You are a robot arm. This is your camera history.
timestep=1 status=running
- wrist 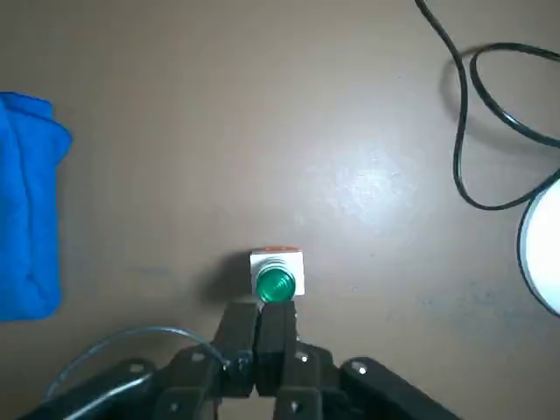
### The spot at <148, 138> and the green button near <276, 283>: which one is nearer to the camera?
green button near <276, 283>

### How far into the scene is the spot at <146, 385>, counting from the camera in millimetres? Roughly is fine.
90

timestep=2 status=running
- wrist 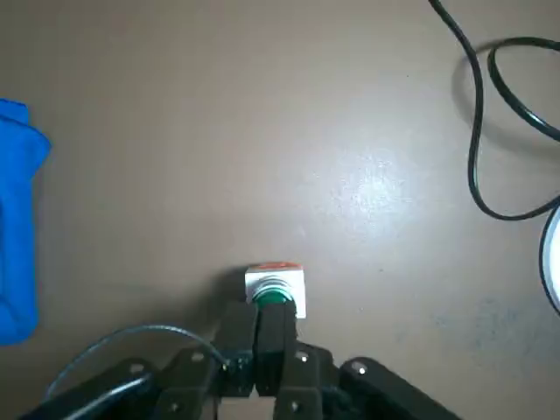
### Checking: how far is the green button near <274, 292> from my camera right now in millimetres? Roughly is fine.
185

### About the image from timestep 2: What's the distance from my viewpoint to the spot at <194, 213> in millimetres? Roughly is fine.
254

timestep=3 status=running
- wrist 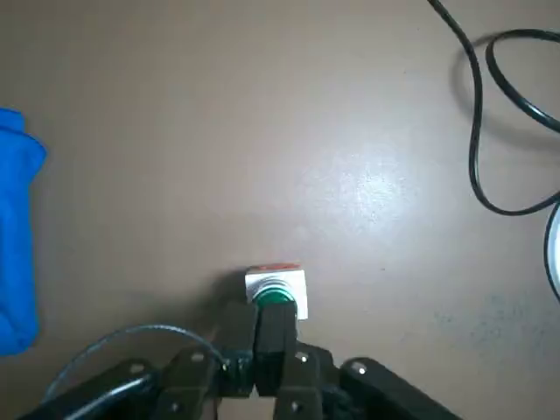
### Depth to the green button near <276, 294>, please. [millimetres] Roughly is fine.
185

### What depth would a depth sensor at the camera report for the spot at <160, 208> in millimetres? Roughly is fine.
251

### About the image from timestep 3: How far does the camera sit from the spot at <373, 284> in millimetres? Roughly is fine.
253

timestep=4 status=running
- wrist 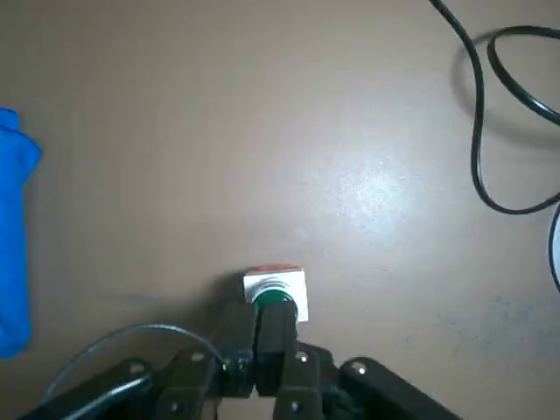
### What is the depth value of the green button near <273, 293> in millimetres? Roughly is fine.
182

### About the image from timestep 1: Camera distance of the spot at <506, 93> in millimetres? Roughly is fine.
275

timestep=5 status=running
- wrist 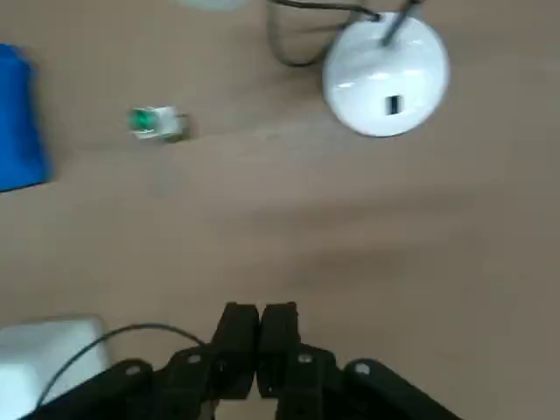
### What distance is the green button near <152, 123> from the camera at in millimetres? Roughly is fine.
366

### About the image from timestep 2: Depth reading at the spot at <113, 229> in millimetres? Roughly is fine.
254

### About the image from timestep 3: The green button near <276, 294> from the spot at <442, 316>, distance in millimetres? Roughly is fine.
146

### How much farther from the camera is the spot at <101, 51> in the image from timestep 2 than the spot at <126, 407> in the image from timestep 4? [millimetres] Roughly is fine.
160

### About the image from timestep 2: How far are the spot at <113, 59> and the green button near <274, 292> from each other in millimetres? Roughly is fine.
209

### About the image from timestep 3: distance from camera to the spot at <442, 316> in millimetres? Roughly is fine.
254

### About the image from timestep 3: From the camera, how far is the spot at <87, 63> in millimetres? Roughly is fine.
246

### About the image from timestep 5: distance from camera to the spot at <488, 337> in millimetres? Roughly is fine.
447

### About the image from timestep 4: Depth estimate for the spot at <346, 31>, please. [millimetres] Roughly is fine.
243

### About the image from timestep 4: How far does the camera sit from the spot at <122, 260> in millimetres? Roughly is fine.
247

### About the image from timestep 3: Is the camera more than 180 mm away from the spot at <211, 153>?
yep

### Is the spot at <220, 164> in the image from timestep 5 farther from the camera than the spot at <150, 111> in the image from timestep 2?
yep

